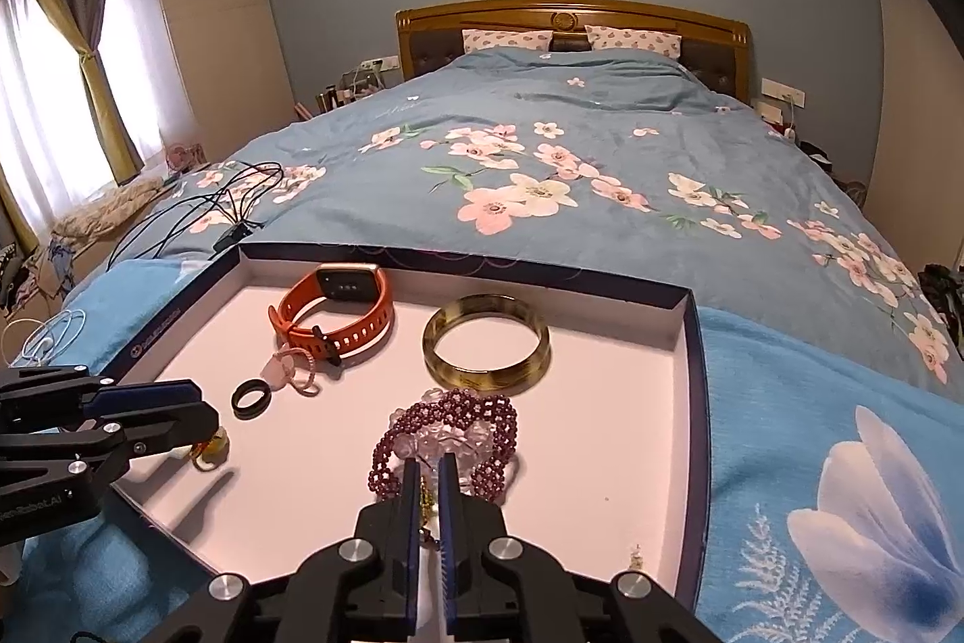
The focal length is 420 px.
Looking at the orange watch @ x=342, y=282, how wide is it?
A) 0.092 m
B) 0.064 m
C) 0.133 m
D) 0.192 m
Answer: B)
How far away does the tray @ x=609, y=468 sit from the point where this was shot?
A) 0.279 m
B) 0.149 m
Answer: B)
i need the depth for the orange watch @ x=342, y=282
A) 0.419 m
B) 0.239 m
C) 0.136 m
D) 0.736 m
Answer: B)
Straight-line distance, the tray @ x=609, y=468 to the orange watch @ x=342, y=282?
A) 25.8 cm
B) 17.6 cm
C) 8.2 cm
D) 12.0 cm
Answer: B)
